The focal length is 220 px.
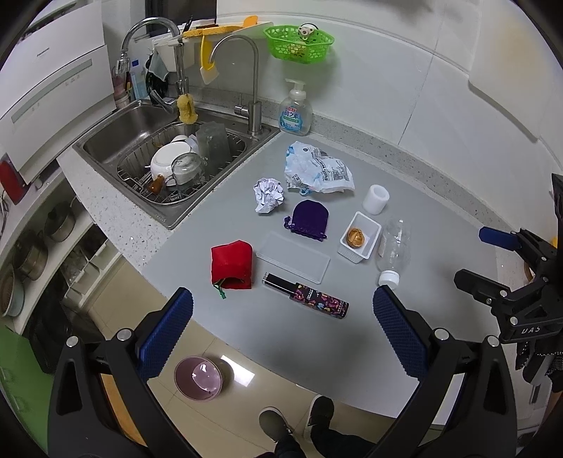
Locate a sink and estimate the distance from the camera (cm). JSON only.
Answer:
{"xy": [124, 136], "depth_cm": 70.6}

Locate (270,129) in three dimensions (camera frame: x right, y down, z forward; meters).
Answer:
(-0.032, -0.270, 0.547)

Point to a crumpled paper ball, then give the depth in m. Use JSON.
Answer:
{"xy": [268, 195], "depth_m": 0.346}

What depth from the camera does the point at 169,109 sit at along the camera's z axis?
20.13 inches

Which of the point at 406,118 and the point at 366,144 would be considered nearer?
the point at 406,118

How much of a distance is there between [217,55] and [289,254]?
643mm

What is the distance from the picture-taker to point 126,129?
69.7cm

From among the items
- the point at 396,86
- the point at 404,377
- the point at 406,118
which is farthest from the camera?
the point at 406,118

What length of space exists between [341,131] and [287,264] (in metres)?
0.39

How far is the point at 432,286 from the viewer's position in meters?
0.32

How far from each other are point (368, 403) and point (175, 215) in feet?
1.43

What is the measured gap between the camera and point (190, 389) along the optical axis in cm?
70.1

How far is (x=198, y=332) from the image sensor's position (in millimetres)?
961

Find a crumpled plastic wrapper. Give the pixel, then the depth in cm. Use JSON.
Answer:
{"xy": [317, 173], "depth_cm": 38.8}

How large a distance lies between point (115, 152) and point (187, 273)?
80.3 cm

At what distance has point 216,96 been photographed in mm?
617

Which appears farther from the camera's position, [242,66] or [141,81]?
[141,81]

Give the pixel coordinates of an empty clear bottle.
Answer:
[393, 247]

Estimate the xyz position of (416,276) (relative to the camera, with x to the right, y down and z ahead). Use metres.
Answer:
(0.245, 0.088, 0.331)

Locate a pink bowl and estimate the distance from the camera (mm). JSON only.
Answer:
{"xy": [199, 378], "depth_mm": 795}

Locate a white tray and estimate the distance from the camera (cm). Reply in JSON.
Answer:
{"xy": [368, 225], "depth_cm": 35.9}

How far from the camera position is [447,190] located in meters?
0.45

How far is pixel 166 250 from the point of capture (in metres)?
0.32
